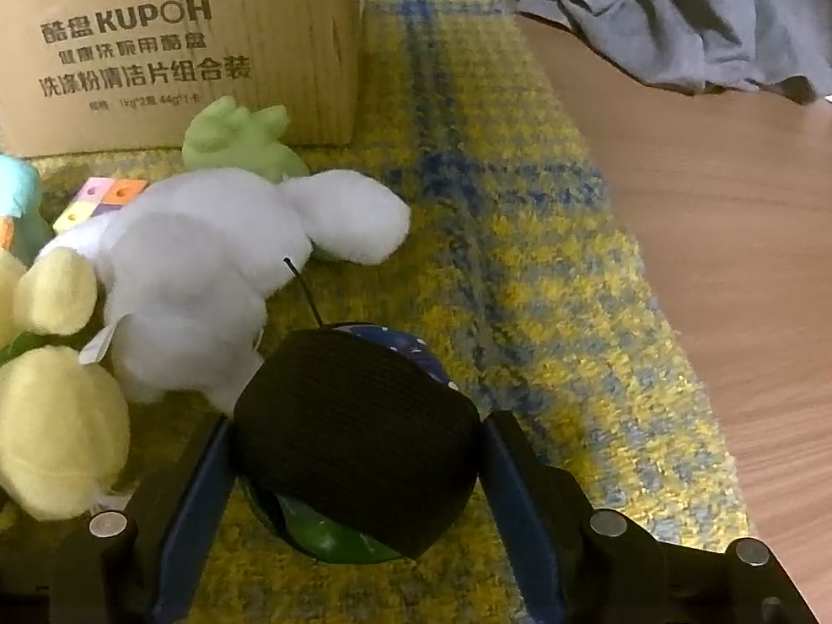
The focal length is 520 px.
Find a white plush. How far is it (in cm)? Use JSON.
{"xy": [186, 262], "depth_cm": 14.9}
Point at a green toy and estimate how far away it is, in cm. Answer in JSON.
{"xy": [238, 137], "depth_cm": 22.3}
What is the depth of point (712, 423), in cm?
16.1
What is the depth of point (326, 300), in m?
0.21
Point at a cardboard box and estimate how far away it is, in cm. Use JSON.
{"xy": [116, 15], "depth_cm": 21.5}
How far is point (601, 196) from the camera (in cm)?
24.4
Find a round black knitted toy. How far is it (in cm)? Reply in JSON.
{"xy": [340, 426], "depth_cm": 10.1}
